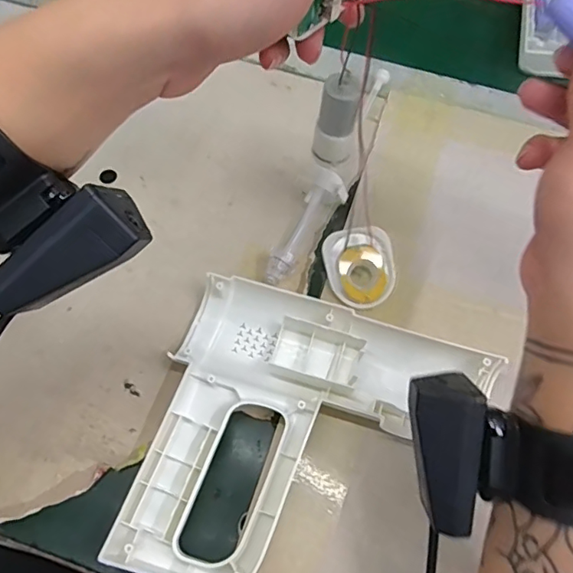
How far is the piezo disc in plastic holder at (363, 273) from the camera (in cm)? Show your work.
Edges: (358, 227), (358, 310)
Physical span ≈ 6.0 cm
Apparent span = 310 - 227 = 83 px
Focal length ≈ 520 px
Depth = focal length * physical span / apparent span = 520 * 6.0 / 83 = 37.6 cm
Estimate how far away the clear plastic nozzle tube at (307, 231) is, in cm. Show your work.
Edges: (334, 169), (273, 285)
Physical span ≈ 9.7 cm
Apparent span = sqrt((334 - 273)^2 + (285 - 169)^2) = 131 px
Depth = focal length * physical span / apparent span = 520 * 9.7 / 131 = 38.5 cm
